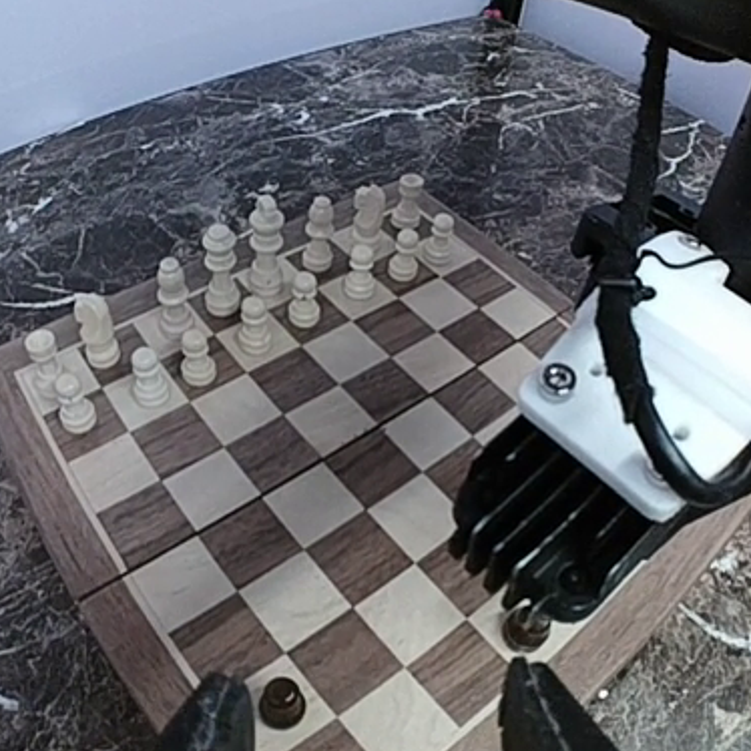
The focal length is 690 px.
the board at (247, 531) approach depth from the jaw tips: 14.2 centimetres
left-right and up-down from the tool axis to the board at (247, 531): 4.8 centimetres to the left, then 8.7 centimetres down
